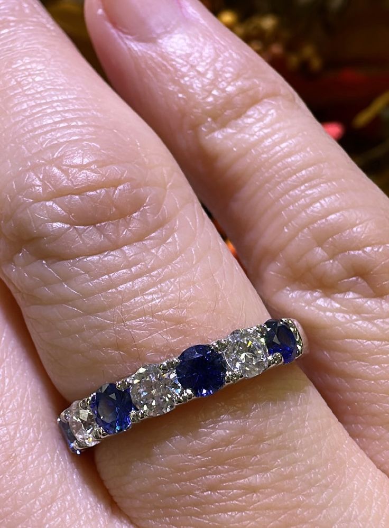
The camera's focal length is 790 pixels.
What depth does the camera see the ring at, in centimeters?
5.9
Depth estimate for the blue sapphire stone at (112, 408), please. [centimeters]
5.9
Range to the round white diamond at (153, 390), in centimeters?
5.9
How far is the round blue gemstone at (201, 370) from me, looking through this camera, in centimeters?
5.9
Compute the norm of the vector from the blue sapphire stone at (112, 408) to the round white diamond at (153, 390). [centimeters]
0.3
